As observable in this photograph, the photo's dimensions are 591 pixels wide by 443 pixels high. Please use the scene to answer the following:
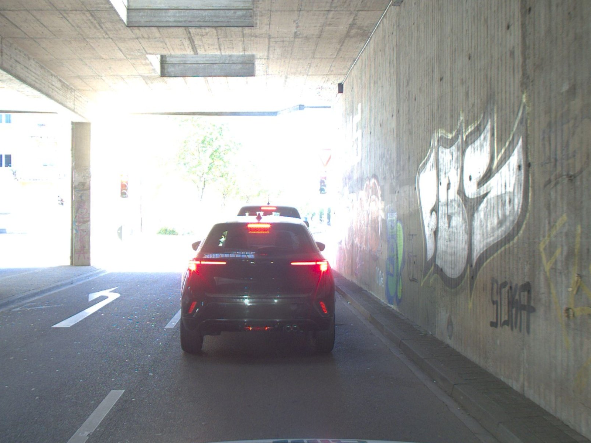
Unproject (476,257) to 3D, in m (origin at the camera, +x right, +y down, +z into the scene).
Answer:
(1.87, 0.35, 6.18)

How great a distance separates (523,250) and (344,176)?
1066 centimetres

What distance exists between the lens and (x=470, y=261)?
6.34 m

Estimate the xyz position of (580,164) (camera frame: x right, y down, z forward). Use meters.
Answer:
(2.01, -0.38, 4.22)

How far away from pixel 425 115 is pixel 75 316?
5.94 m

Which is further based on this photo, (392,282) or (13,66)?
(13,66)

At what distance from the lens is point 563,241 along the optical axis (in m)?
4.44

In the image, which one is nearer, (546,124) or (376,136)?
(546,124)

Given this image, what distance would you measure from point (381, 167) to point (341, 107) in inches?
216

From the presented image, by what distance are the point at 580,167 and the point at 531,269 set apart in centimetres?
106

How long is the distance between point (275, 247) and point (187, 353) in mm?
1423

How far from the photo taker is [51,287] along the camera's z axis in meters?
12.5

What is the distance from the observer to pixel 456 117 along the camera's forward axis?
678cm

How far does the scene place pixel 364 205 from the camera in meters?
12.7

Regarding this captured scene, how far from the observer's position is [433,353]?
662cm

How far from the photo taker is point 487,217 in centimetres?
591

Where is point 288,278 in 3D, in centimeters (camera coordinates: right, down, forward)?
(-7, 59, 646)

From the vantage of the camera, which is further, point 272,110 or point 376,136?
point 272,110

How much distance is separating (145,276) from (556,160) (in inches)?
505

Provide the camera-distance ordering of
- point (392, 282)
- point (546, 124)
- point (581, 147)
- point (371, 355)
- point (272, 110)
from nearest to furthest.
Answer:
1. point (581, 147)
2. point (546, 124)
3. point (371, 355)
4. point (392, 282)
5. point (272, 110)

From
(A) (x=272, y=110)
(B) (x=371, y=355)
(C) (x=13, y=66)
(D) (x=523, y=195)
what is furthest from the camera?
(A) (x=272, y=110)

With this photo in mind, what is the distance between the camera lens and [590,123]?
13.4 ft

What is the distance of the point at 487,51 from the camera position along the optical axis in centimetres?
591
